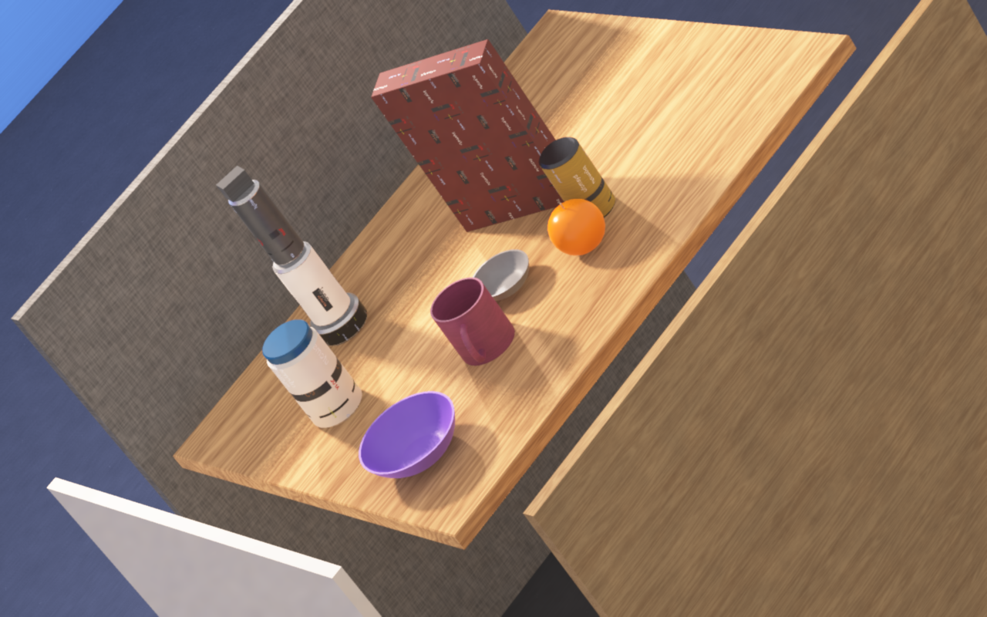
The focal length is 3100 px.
Query: Work out how far the jar near column 311, row 373 is from the camera's viewpoint. Roughly is fine. Answer in a sentence.
Result: The jar near column 311, row 373 is at a depth of 4.4 m.
Query: How much distance separates the camera from the surface at column 617, row 178? Roughly is fine. Answer in a sentence.
Result: The range from the camera to the surface at column 617, row 178 is 4.6 m.
Query: How far off is the surface at column 394, row 94 from the jar near column 311, row 373? Roughly is fine. Answer in a sentence.
Result: The straight-line distance between the jar near column 311, row 373 and the surface at column 394, row 94 is 0.4 m.
